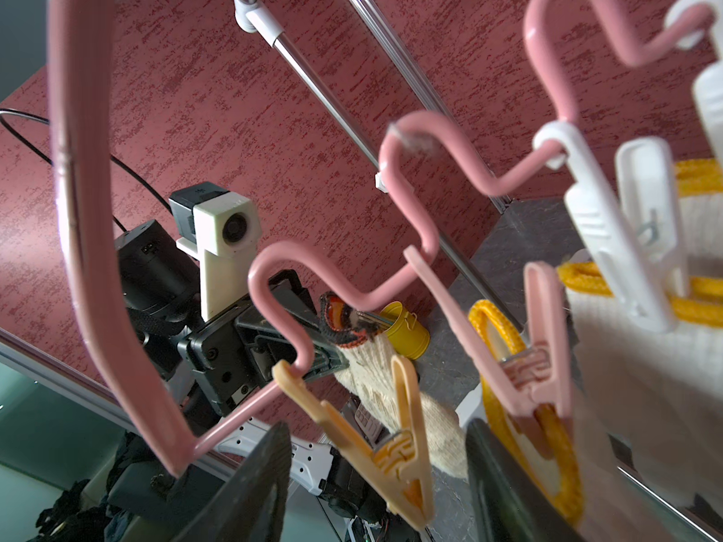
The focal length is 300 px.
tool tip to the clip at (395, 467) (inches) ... 0.5
